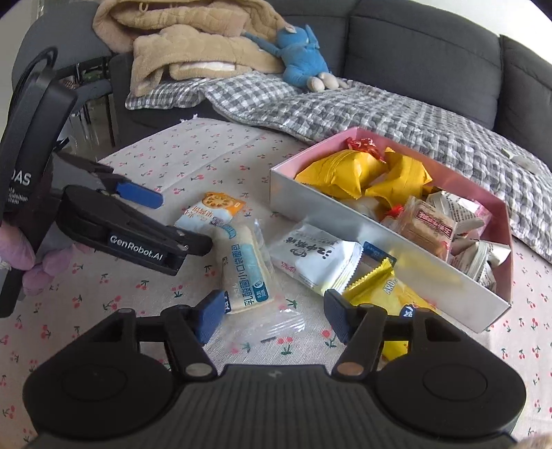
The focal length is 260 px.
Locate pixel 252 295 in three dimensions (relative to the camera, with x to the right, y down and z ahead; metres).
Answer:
(-0.015, 0.041, 0.169)

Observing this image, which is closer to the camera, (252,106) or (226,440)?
(226,440)

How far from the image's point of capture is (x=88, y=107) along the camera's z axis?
1.77m

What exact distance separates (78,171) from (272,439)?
22.0cm

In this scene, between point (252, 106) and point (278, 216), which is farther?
point (252, 106)

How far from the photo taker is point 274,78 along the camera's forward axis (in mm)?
646

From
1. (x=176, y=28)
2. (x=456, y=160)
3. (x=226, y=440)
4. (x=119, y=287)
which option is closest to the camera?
(x=226, y=440)

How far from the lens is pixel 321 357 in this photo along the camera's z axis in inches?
6.13

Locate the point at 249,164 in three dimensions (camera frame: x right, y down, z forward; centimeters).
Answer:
(-3.5, -10.1, 35.9)

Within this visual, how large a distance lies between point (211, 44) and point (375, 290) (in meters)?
0.80

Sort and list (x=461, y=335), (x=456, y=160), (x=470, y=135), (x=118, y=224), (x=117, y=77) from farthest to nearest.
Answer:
(x=117, y=77) > (x=470, y=135) > (x=456, y=160) > (x=118, y=224) > (x=461, y=335)

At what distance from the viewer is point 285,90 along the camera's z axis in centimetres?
60.2

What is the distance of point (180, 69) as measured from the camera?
59.4 cm

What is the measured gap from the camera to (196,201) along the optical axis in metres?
0.29

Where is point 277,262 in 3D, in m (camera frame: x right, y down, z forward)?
(0.003, 0.021, 0.200)

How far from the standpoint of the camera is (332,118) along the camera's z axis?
40.8 cm

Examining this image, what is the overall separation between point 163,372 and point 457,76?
0.95 meters

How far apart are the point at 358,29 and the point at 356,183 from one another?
2.707ft

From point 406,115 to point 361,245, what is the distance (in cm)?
39.3

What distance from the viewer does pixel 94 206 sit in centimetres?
11.3

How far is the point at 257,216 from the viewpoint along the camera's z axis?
0.906ft

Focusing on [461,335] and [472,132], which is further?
[472,132]

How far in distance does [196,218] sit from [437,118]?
1.985 ft
